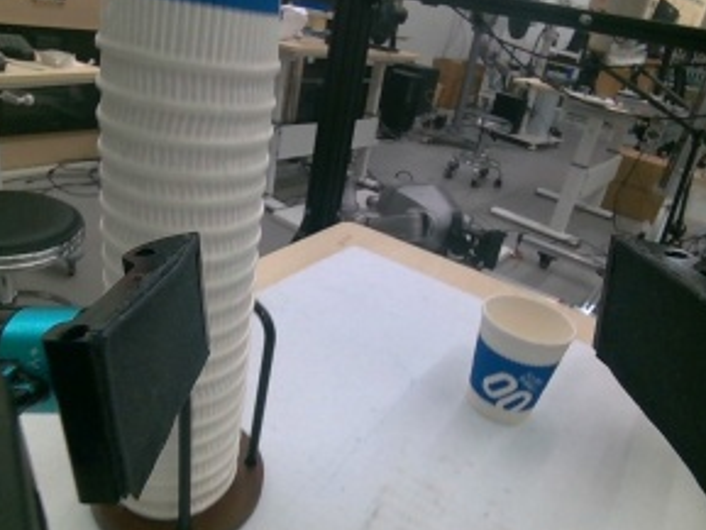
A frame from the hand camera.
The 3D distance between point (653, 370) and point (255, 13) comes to 19 cm.
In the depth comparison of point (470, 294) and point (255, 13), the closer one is point (255, 13).
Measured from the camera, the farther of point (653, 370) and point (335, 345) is point (335, 345).
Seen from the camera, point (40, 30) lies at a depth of 220 cm.
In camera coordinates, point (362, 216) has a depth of 227 cm.
